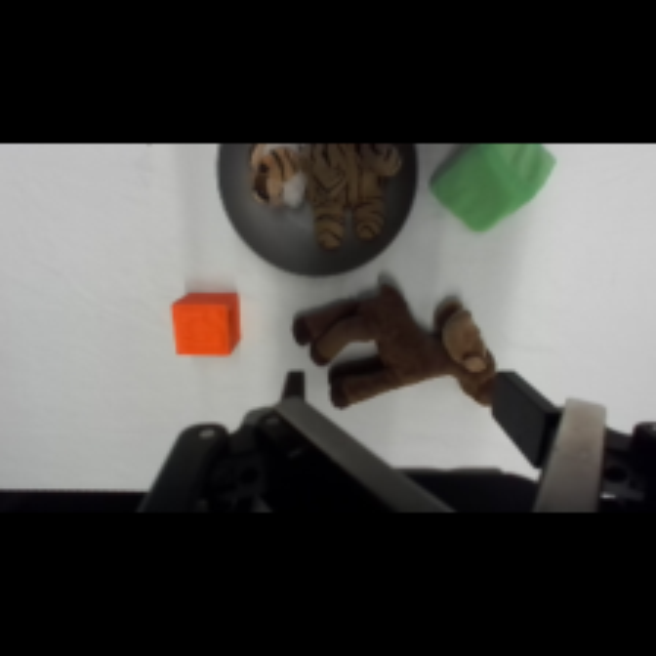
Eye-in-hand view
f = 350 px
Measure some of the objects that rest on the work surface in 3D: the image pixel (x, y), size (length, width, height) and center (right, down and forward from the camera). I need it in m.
orange cube: [203, 323]; [0.062, 0.060, 0.046]; [-0.127, -0.007, 0.384] m
brown plush toy: [408, 355]; [0.210, 0.128, 0.052]; [0.071, 0.022, 0.390] m

